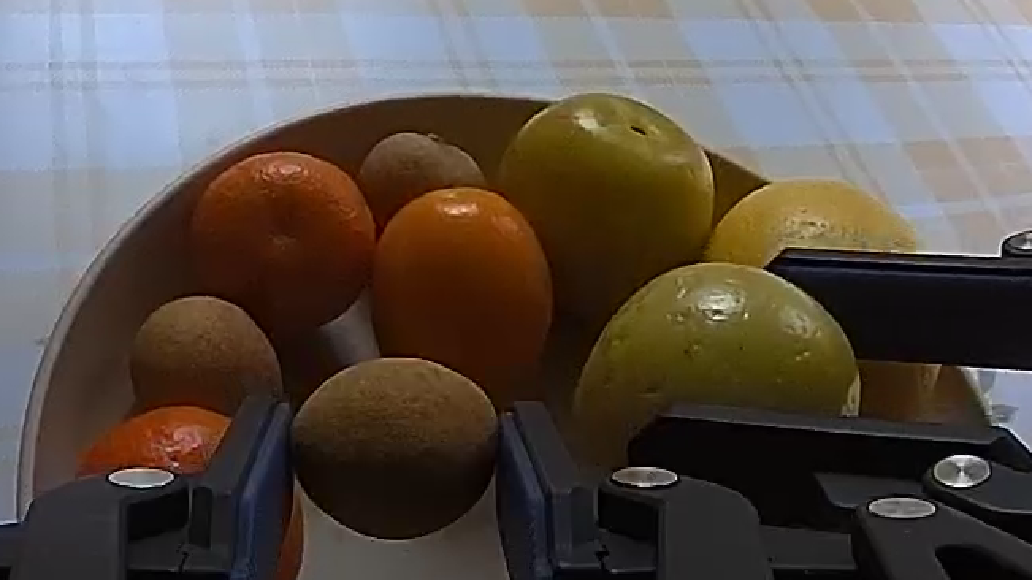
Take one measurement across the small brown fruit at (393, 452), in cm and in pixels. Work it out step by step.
Physical size ≈ 2.3 cm
Opposite edges: (393, 358), (393, 538)
Size in the image = 538 - 358 = 180 px
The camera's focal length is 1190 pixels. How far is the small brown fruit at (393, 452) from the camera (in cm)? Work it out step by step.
Distance from the camera = focal length * physical size / size in the image = 1190 * 2.3 / 180 = 15.2 cm
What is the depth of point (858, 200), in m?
0.24
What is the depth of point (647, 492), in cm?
10.6
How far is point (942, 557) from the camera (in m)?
0.09
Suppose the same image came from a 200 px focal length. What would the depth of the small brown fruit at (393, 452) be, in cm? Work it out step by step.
Distance from the camera = focal length * physical size / size in the image = 200 * 2.3 / 180 = 2.6 cm
